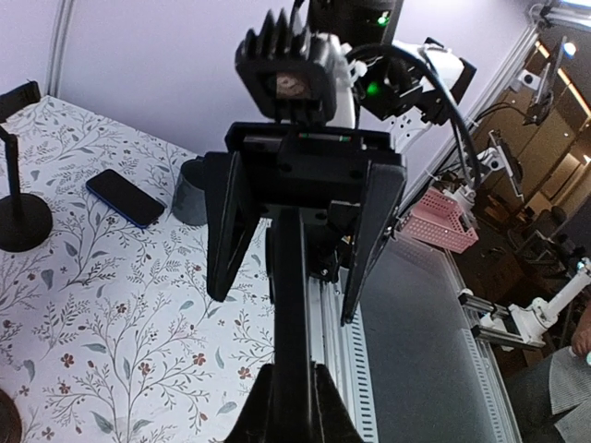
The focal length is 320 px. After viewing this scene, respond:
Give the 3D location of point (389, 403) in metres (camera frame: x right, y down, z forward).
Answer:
(0.158, 0.304, 0.436)

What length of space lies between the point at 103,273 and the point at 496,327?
99.0 cm

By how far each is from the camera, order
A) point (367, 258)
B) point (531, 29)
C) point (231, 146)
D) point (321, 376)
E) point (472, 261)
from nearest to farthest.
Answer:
point (321, 376) < point (367, 258) < point (231, 146) < point (531, 29) < point (472, 261)

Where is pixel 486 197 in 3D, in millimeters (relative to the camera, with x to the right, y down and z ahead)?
(2991, -299, 4239)

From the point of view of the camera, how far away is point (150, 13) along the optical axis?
0.554 meters

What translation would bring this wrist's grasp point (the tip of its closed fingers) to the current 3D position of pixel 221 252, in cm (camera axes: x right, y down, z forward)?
(-3.6, -3.4, 6.1)

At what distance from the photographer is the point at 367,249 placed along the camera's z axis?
0.145m

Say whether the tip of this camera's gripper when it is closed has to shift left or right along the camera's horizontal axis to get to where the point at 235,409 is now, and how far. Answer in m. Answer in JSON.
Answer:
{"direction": "left", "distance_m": 0.071}

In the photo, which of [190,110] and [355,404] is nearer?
[355,404]

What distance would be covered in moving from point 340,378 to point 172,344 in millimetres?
254

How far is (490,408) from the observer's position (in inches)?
20.20

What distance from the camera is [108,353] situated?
0.312m

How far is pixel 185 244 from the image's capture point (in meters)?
0.502

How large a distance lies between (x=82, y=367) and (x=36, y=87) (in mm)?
331

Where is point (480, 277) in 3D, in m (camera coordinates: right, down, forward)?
(1.757, 0.561, 2.552)

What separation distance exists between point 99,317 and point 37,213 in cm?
19.7

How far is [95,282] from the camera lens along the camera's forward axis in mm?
368

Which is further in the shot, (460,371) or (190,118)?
(190,118)

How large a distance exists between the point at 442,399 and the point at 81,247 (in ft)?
2.221

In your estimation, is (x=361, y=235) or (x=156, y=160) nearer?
(x=361, y=235)

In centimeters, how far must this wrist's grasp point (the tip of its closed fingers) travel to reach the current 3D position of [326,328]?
43.8

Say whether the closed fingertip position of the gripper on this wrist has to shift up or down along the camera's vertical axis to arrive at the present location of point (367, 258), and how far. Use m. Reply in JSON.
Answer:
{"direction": "up", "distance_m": 0.032}

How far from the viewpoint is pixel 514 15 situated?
523mm

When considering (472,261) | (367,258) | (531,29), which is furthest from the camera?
(472,261)

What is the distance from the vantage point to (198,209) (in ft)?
1.689

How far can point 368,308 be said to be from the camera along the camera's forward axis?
1.937 ft

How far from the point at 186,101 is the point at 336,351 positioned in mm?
625
